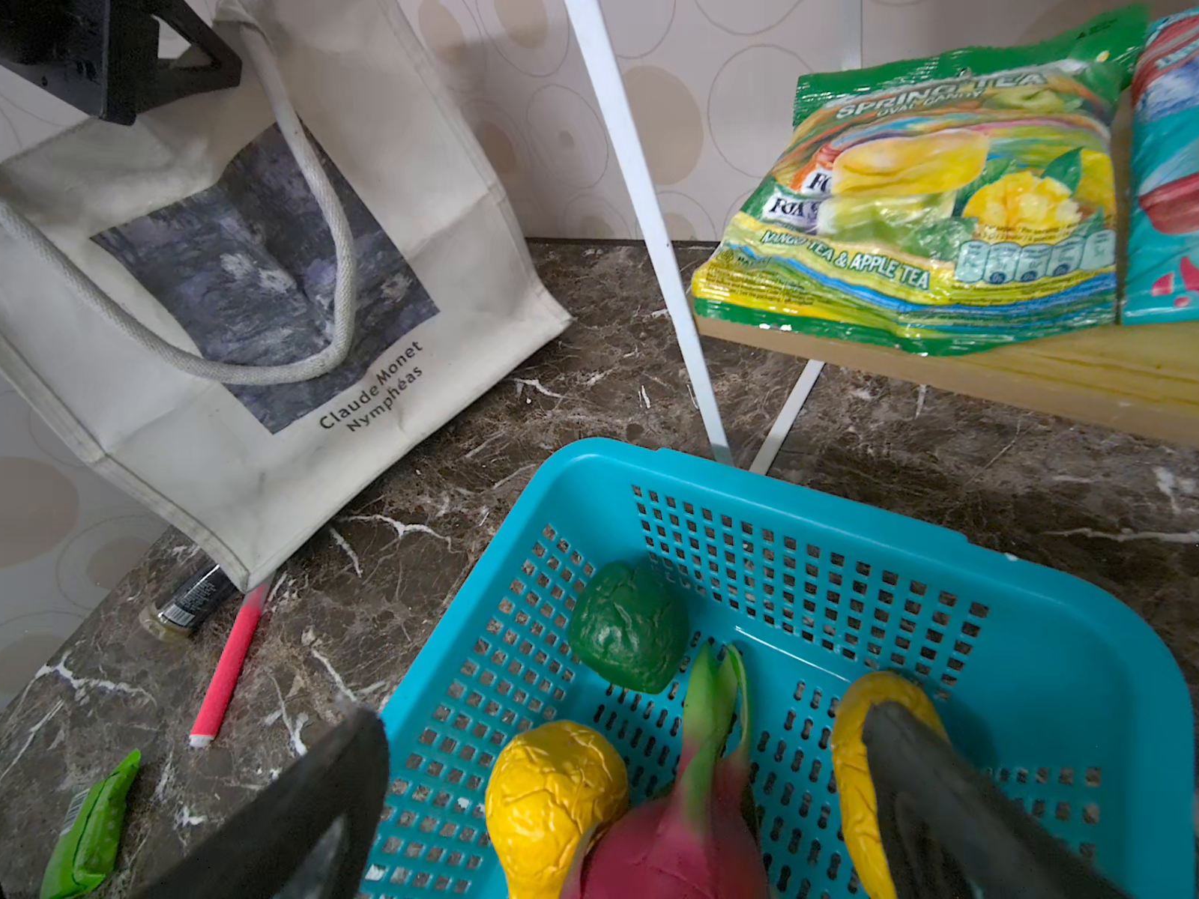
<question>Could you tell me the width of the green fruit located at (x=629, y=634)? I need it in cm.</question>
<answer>6.2 cm</answer>
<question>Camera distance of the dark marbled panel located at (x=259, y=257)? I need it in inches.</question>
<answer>12.5 in</answer>
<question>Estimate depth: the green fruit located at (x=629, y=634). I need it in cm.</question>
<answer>25.5 cm</answer>
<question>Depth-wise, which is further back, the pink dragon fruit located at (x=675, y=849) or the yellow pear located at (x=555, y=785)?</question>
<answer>the yellow pear</answer>
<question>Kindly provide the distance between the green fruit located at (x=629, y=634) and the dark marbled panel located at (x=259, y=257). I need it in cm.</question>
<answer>31.4 cm</answer>
